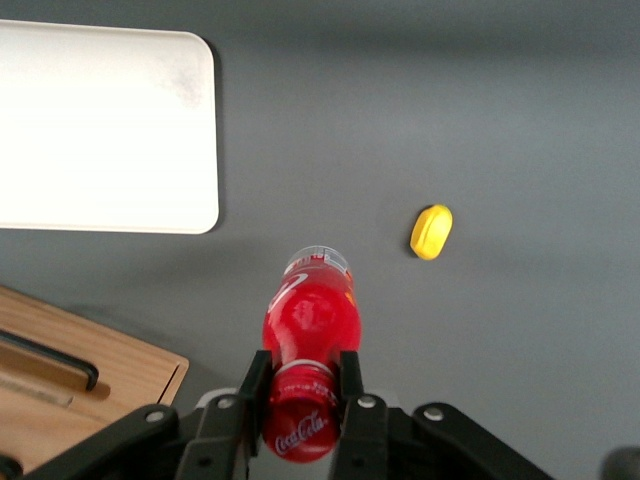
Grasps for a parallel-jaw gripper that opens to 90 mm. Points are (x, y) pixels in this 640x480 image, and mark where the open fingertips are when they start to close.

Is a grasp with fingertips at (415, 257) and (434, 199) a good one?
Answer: Yes

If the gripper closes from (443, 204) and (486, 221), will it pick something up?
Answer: No

